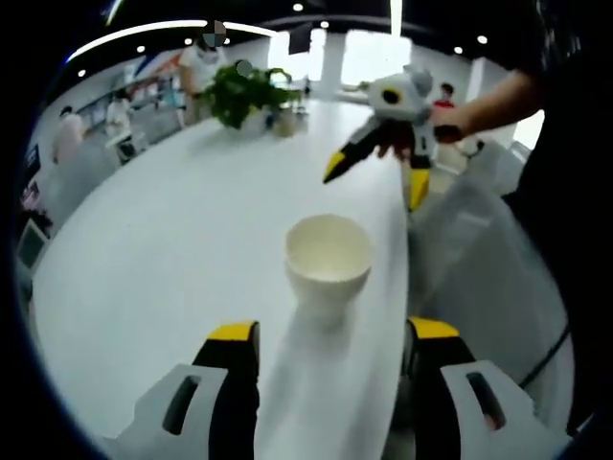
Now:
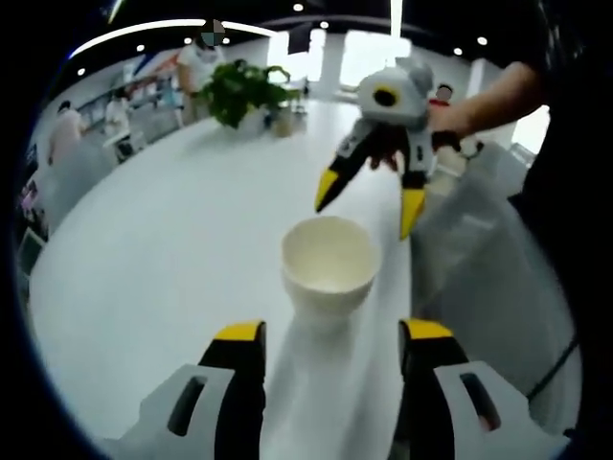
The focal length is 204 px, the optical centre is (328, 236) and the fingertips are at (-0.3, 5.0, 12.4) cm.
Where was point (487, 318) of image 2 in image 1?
[482, 312]
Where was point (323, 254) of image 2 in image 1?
[323, 248]
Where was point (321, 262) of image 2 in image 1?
[323, 252]
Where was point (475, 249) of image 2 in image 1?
[471, 245]
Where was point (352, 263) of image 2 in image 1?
[352, 253]
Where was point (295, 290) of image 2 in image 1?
[298, 281]
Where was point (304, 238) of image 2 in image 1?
[307, 232]
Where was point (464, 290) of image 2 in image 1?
[460, 285]
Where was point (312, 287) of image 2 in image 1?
[314, 277]
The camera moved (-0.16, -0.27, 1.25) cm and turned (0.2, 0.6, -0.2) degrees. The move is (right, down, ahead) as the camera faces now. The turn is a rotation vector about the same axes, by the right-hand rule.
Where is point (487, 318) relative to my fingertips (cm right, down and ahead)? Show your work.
In image 1: (482, 312)
Lens distortion: too large to triangulate
Depth ≈ 16.4 cm
Right of the camera ≈ 17.9 cm
Down from the camera ≈ 9.3 cm
From the fingertips = (right, down, depth) - fingertips = (17.9, 9.3, 16.4) - (-0.3, 5.0, 12.4) = (18.2, 4.3, 4.0) cm
Between the fingers? no
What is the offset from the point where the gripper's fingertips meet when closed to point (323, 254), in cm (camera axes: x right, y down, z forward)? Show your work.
In image 1: (323, 248)
Lens distortion: small
Corrected for the turn = (323, 248) rotated by (-0.2, -0.6, 0.2) degrees = (321, 249)
Parallax in y = 249 - 254 = -5 px, too small to triangulate
Depth ≈ 16.6 cm
Right of the camera = (x - centre x) · depth / focal length = (323 - 328) · 16.6 / 204 = -0.4 cm
Down from the camera = (y - centre y) · depth / focal length = (254 - 236) · 16.6 / 204 = 1.5 cm
From the fingertips = (right, down, depth) - fingertips = (-0.4, 1.5, 16.6) - (-0.3, 5.0, 12.4) = (-0.1, -3.5, 4.2) cm
Between the fingers? no
